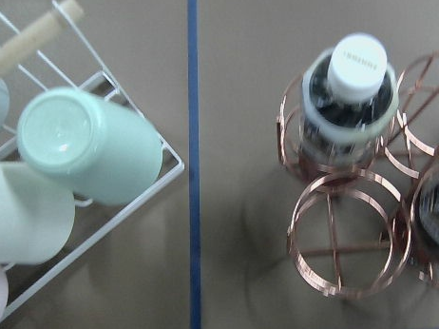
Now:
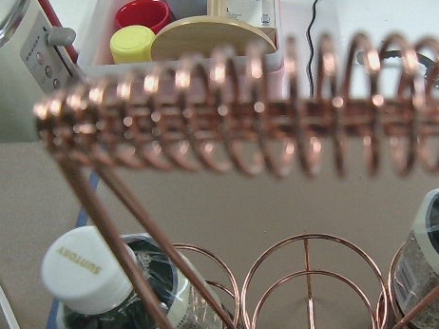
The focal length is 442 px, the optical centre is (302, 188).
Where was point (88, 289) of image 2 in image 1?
[372, 79]
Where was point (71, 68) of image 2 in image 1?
out of view
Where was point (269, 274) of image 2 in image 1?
hidden
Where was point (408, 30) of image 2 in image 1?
out of view
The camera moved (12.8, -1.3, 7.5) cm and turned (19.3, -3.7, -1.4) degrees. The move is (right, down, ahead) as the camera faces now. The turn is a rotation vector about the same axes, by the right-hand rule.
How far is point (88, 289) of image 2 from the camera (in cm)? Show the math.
In image 1: (372, 79)
Lens distortion: small
Corrected for the turn = (372, 79) rotated by (-19.3, 3.7, 1.4) degrees = (401, 232)
Shift in x = 401 - 88 = 313 px
Pixels from centre = 401 - 302 = 99 px
Depth = (focal length * move right - pixels from centre * move ahead) / shift = (442 * 12.8 - 99 * 7.5) / 313 = (5657.6 - 742.5) / 313 = 4915.1 / 313 = 15.7 cm
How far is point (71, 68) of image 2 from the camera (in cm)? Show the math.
In image 1: out of view, so can't triangulate
Depth: about 58.7 cm
